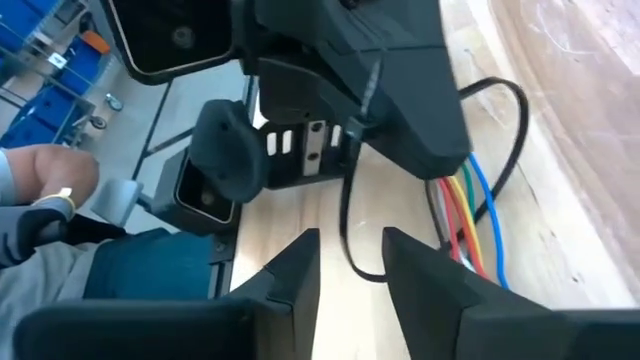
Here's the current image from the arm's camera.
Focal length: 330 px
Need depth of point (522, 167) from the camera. 14.7 cm.
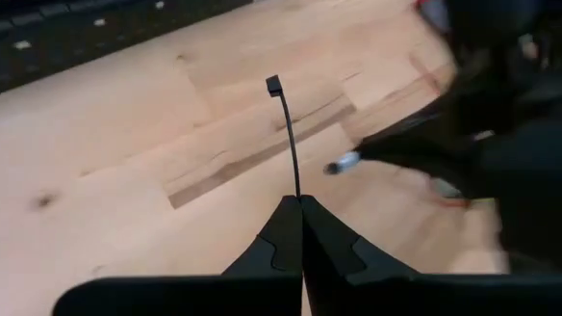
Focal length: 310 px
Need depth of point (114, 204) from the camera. 18.3 cm.
